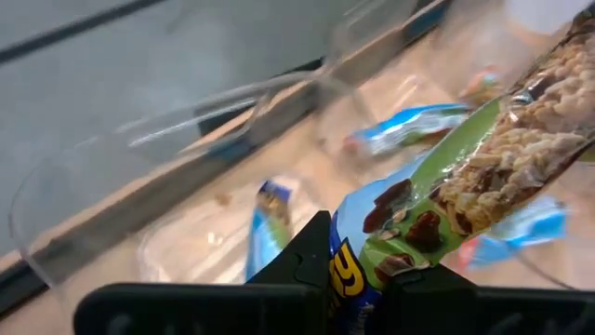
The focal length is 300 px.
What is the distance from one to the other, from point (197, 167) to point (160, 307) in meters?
0.21

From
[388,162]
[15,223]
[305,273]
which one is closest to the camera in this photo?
[305,273]

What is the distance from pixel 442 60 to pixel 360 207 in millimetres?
352

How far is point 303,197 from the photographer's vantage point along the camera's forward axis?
10.05 inches

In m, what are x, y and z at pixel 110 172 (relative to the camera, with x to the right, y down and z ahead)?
(-0.143, 0.002, 0.225)

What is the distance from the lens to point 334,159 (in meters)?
0.28

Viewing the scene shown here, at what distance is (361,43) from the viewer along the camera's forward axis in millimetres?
309

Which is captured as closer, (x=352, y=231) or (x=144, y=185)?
(x=352, y=231)

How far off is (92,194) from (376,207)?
0.22 metres

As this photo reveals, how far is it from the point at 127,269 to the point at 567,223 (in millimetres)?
395

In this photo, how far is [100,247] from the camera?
0.21 meters

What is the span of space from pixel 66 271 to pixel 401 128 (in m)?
0.28

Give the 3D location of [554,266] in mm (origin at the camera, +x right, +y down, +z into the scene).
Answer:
(232, 88, 272)

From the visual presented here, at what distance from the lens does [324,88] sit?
0.950 feet

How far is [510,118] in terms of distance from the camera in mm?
62

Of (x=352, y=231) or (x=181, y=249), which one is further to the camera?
(x=181, y=249)

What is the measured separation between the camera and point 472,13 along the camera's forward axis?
413mm

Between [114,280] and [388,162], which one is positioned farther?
[388,162]

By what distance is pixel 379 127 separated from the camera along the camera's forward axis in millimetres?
264

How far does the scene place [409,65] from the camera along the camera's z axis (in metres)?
0.35

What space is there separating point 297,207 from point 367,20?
0.21m

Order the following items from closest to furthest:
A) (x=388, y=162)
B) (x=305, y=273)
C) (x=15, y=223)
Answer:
1. (x=305, y=273)
2. (x=15, y=223)
3. (x=388, y=162)

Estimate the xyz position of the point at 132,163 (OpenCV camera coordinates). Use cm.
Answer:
(-12.9, -0.6, 23.0)
